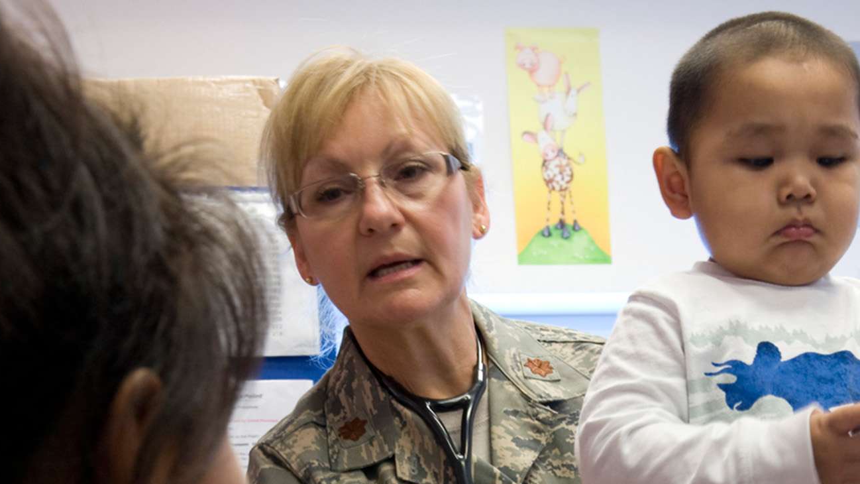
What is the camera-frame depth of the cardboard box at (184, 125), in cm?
205.3
